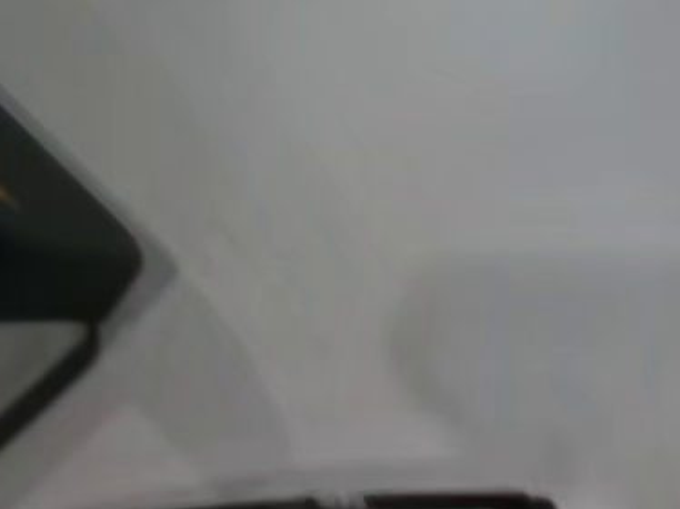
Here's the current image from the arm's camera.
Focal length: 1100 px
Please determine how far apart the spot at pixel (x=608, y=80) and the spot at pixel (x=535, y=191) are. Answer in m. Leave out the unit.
0.037

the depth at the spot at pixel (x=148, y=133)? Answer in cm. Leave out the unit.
28.4

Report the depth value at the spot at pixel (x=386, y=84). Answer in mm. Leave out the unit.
291

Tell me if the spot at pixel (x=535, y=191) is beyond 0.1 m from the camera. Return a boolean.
true

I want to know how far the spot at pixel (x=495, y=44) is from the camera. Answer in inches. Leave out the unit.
11.6

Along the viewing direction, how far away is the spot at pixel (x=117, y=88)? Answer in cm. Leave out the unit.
28.7

